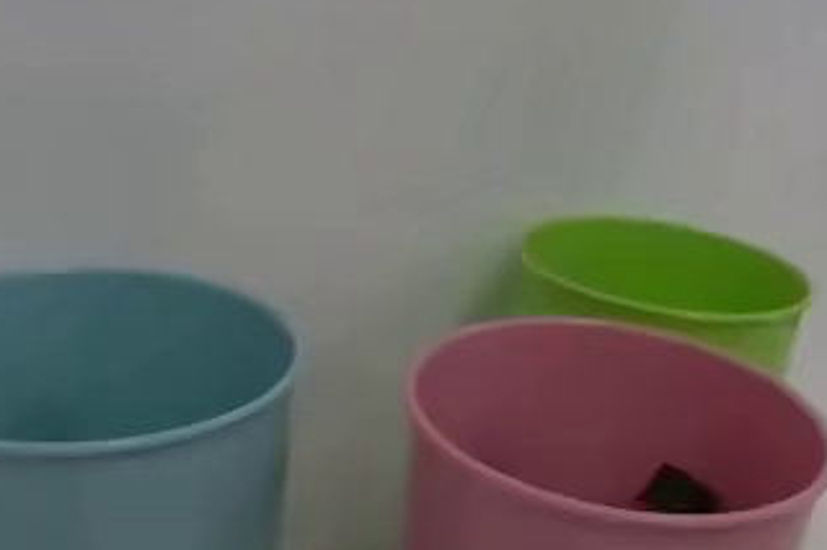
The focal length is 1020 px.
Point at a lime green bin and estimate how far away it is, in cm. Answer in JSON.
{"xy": [776, 318], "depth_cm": 50.6}
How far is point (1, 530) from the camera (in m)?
0.329
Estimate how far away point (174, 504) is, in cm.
34.5
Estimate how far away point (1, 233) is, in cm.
45.8
